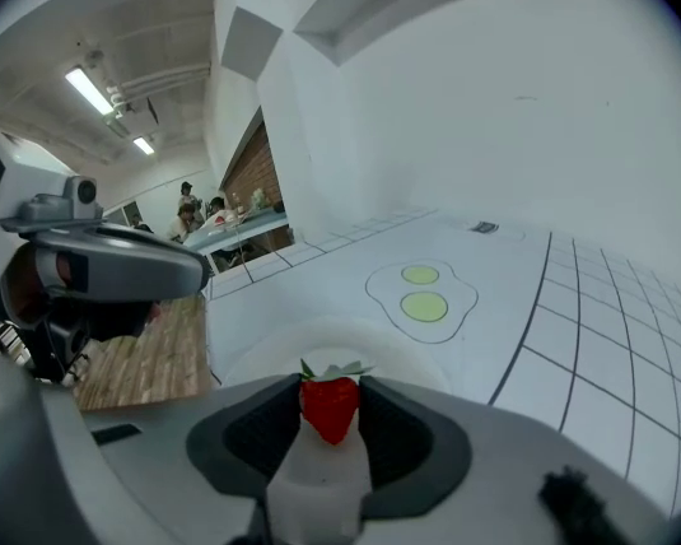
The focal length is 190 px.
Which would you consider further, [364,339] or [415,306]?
[415,306]

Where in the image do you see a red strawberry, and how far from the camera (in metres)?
(331, 406), 0.089 metres

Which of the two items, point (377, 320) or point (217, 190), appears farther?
point (217, 190)

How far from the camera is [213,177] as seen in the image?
4.384 m

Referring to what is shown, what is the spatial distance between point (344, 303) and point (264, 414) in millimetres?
148

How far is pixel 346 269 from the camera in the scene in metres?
0.276

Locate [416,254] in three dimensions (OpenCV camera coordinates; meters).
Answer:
(0.119, -0.029, 0.288)

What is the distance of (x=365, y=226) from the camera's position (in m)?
0.461

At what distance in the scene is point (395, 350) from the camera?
0.445 feet

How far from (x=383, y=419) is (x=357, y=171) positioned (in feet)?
2.571

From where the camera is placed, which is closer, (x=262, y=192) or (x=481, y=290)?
(x=481, y=290)

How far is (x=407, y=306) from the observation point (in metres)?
0.187

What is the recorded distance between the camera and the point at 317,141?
587 millimetres

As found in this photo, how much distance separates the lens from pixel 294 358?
0.459 feet

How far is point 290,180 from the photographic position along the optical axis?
786 mm

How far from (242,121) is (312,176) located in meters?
1.182

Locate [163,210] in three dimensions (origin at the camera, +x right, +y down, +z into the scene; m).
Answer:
(-4.648, -1.683, 3.831)

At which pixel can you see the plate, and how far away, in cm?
(304, 343), 15.2 cm

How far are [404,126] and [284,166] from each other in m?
0.537
